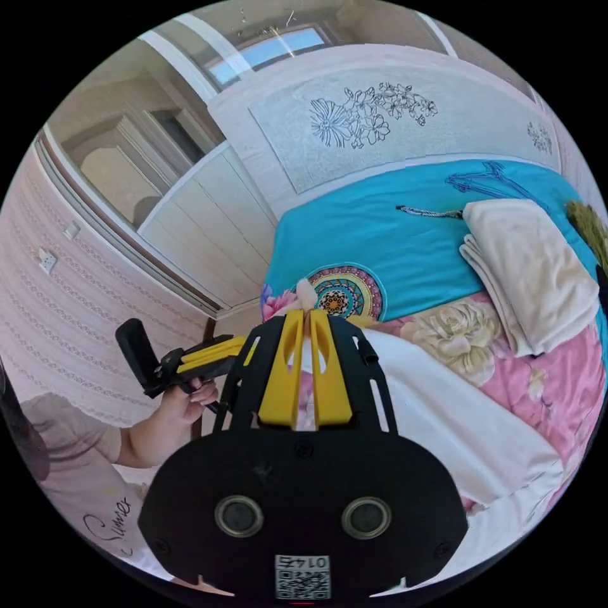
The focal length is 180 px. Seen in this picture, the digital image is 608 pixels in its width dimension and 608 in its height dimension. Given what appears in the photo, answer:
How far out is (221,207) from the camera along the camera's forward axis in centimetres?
65.0

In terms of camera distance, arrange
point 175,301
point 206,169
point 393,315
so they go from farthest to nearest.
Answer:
point 175,301 → point 206,169 → point 393,315

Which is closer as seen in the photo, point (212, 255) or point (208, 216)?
point (208, 216)

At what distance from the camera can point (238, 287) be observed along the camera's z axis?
1098mm

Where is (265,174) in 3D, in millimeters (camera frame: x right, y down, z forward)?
(-131, -443, 474)

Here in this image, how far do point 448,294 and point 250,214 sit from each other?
76.3 centimetres

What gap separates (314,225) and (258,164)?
0.329 meters

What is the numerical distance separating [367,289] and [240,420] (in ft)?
0.871

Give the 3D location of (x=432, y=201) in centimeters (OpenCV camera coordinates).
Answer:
(26.7, -23.1, 27.7)

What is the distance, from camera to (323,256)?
33.5 cm

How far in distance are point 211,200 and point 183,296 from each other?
0.755m

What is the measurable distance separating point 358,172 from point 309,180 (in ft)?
0.529

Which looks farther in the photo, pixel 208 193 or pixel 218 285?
pixel 218 285

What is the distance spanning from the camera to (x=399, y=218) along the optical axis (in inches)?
11.59

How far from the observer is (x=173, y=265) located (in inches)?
34.63

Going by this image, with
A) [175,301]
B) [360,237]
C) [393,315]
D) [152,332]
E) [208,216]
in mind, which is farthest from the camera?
[175,301]

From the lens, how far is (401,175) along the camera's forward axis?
348 mm

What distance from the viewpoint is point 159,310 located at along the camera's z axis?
90.6cm

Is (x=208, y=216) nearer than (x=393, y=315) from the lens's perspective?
No

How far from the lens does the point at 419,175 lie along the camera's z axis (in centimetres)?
32.3

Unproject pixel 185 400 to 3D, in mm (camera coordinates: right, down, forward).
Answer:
(-149, 111, 174)

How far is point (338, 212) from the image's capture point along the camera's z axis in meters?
0.372

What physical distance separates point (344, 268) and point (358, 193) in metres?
0.232
